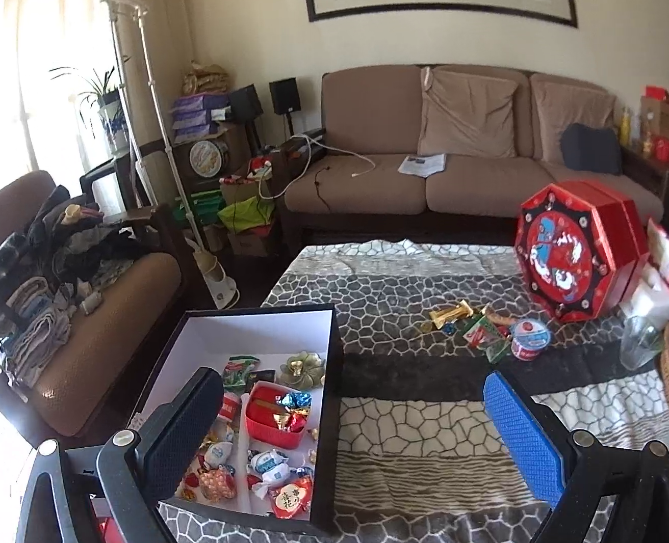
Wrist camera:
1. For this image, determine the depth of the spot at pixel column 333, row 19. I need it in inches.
The camera is 58.3 in from the spot at pixel column 333, row 19.
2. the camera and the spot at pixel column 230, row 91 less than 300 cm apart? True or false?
True
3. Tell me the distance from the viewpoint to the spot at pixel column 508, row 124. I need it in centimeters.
134.8 cm, roughly.
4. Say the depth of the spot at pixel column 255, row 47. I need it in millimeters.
Approximately 1650 mm.
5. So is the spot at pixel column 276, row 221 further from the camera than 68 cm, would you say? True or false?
True
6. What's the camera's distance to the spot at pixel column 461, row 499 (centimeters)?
Roughly 30.5 cm.
